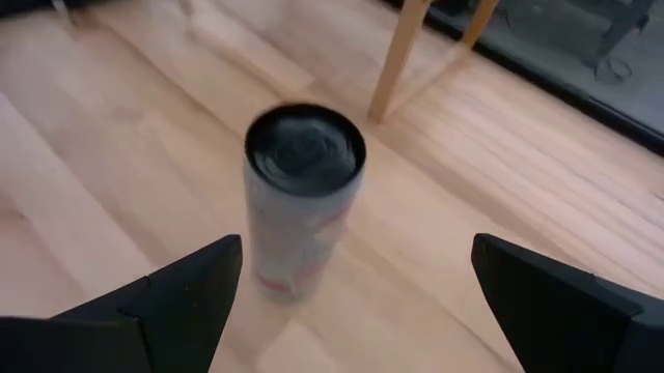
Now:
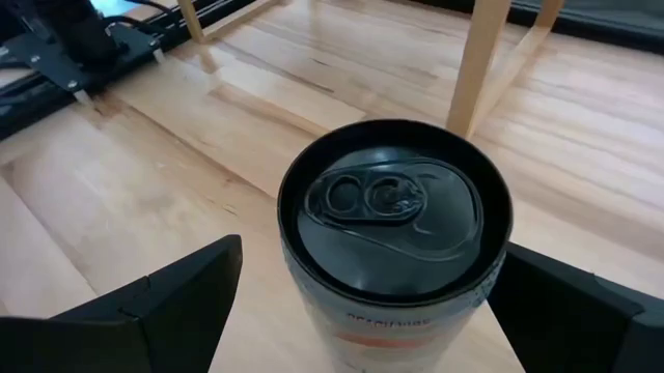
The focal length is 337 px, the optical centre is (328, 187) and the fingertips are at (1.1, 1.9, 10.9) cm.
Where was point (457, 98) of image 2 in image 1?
[380, 84]
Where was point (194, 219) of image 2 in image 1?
[162, 133]
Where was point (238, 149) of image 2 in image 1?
[204, 85]
